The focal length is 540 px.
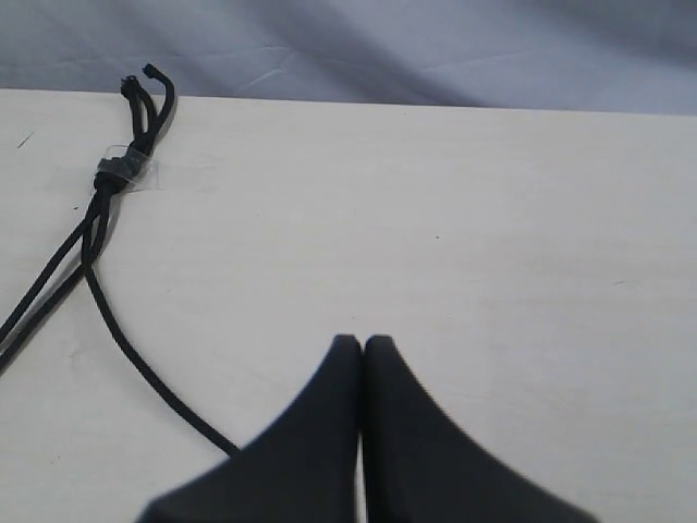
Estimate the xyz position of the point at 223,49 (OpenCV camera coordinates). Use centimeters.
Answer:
(-19.3, -29.7, 84.1)

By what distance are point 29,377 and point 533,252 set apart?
0.36m

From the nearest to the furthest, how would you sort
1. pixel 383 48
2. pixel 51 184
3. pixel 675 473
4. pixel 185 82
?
pixel 675 473 → pixel 51 184 → pixel 383 48 → pixel 185 82

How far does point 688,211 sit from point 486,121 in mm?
176

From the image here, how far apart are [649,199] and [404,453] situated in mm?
424

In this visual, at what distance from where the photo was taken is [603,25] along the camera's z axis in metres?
0.72

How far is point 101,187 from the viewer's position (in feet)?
1.45

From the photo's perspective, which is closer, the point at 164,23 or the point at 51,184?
the point at 51,184

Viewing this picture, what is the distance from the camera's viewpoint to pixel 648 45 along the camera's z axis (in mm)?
730

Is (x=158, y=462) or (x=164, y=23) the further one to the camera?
(x=164, y=23)

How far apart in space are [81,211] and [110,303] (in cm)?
10.0

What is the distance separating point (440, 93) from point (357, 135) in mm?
359

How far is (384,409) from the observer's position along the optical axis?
0.09 m

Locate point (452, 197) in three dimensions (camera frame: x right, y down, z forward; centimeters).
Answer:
(8.5, -3.4, 43.5)

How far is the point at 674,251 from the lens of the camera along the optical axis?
1.294 ft

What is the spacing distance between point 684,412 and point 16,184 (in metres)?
0.53

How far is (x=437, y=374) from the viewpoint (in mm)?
347

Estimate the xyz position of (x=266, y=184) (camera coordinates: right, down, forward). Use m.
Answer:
(-0.069, -0.047, 0.454)

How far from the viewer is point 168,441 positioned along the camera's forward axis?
0.33 meters

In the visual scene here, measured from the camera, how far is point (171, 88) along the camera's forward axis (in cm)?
52.7

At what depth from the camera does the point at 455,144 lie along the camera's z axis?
47.2 cm

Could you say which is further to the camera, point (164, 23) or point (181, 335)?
point (164, 23)

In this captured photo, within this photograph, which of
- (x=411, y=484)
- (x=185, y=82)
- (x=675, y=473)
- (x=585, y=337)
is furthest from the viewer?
(x=185, y=82)
